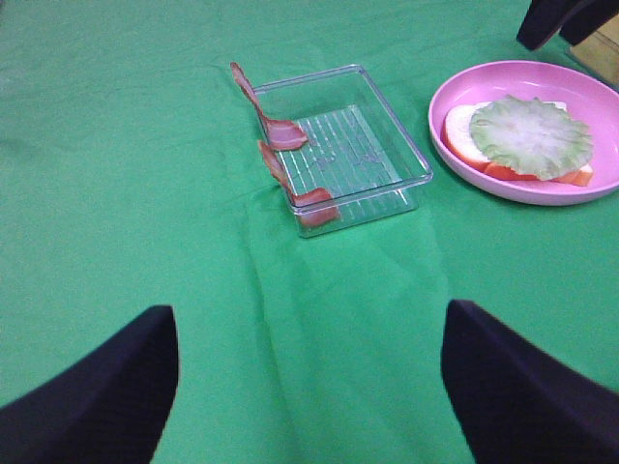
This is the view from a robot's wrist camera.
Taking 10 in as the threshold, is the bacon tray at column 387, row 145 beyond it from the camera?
yep

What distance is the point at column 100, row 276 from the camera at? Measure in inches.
around 17.0 in

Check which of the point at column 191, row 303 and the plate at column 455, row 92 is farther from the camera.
the plate at column 455, row 92

